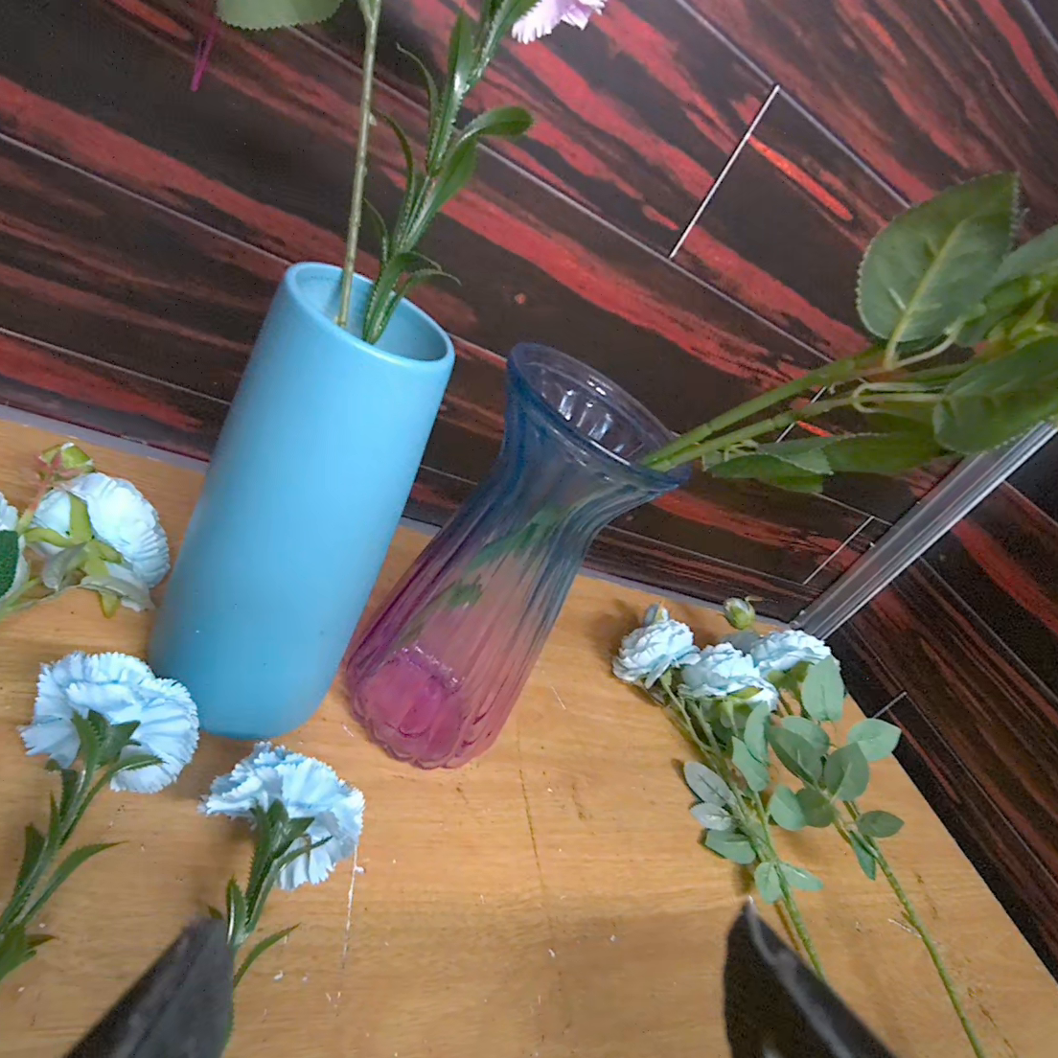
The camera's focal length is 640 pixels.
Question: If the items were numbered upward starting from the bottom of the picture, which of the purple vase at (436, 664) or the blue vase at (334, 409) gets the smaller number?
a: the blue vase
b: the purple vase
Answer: b: the purple vase

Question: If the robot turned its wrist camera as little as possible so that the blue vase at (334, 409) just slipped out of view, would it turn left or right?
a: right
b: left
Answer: a: right

